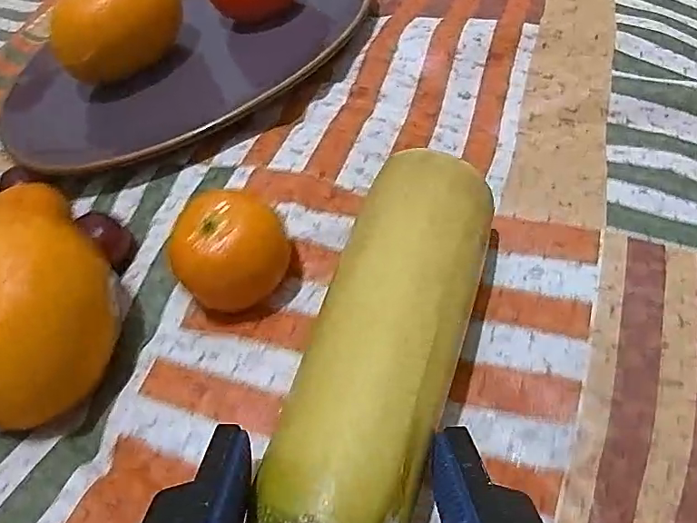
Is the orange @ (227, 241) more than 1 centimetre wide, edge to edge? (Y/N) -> Y.
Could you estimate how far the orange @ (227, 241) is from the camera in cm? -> 14.5
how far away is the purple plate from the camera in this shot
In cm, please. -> 23.8
